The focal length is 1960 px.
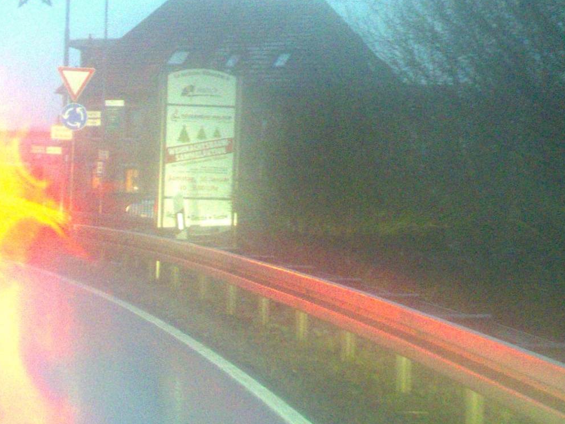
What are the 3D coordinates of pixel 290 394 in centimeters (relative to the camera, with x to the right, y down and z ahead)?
(5, 126, 1359)

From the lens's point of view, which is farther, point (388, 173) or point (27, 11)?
point (27, 11)

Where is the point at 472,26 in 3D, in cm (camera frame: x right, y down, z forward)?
(145, -141, 1497)

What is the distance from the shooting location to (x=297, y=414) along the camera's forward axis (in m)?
12.6

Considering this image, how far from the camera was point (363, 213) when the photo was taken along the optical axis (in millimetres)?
23531

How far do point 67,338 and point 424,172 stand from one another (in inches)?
900

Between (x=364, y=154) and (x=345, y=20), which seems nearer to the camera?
(x=364, y=154)

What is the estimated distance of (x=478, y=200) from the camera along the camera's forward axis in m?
22.7

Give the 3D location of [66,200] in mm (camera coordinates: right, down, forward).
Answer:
(-4675, -235, 42502)

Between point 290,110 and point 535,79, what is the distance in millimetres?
12061

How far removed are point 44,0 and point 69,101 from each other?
2.22m

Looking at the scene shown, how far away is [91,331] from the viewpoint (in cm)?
4266

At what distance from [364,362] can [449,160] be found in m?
7.94

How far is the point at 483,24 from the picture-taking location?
47.3 ft

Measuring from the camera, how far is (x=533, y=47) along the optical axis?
15.2m

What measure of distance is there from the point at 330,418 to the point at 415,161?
34.5 ft

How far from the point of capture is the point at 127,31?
42420mm

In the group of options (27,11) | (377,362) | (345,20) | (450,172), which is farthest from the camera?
(27,11)

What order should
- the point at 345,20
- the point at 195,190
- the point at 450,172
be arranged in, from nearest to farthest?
the point at 450,172 → the point at 195,190 → the point at 345,20

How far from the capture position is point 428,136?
22971 mm

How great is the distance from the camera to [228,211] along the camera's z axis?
2789cm

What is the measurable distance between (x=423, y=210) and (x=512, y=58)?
8.29 meters

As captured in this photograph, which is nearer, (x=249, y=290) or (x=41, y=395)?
(x=249, y=290)
